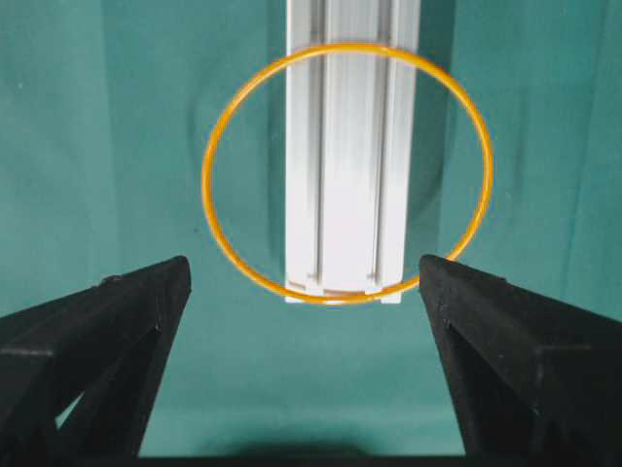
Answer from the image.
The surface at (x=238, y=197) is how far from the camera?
Around 34.1 centimetres.
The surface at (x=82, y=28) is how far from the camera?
Around 31.2 centimetres.
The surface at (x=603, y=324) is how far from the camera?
Around 9.5 centimetres.
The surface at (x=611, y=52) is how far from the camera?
Around 32.2 centimetres.
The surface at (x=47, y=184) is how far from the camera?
Around 33.6 centimetres.
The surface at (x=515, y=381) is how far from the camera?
Around 9.6 centimetres.
